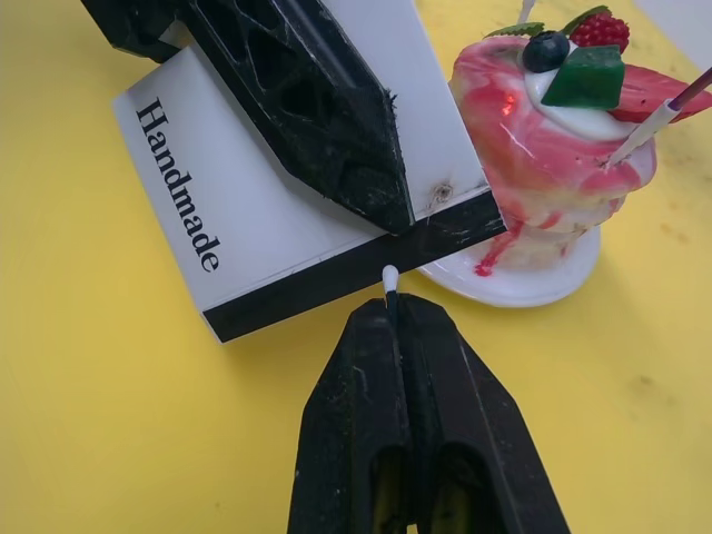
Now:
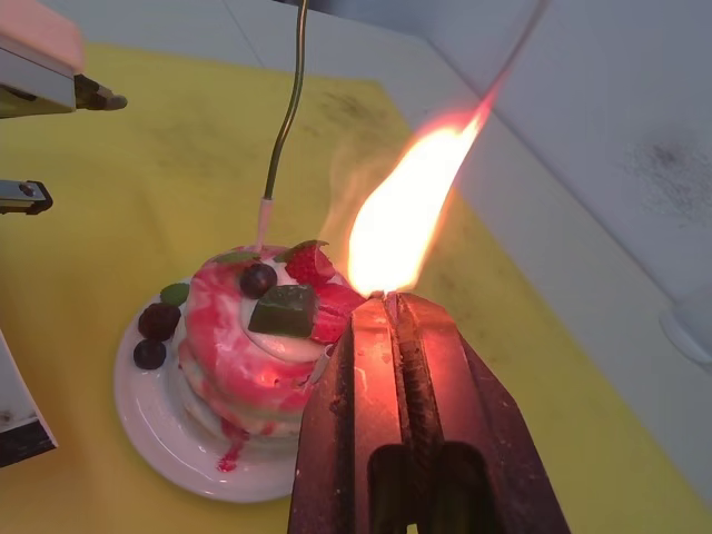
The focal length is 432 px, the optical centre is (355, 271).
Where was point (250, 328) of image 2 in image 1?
[544, 102]
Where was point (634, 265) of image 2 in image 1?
out of view
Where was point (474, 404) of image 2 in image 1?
on the gripper
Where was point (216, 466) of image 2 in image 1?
[473, 271]
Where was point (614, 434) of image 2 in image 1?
out of view
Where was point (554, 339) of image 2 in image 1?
out of view
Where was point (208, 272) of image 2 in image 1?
[473, 54]
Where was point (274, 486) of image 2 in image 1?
[532, 295]
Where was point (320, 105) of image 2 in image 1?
out of view
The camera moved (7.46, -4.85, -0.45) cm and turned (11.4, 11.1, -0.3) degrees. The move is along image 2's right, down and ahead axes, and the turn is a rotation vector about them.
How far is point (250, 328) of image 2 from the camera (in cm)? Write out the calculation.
Same point in image 1: (544, 102)
Lens distortion: small
With the camera's turn undone = (544, 102) rotated by (-11.4, -11.1, 0.3) degrees = (444, 203)
Disparity in x = 444 - 250 = 194 px
Pixels from centre = 444 - 355 = 89 px
Depth = (focal length × move right - pixels from centre × move ahead) / disparity = (432 × 7.46 - 89 × (-0.45)) / 194 = (3222.72 - (-40.05)) / 194 = 3262.77 / 194 = 16.8 cm
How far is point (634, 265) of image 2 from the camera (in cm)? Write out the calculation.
Same point in image 1: out of view, so can't triangulate
Depth by eye ≈ 57.0 cm
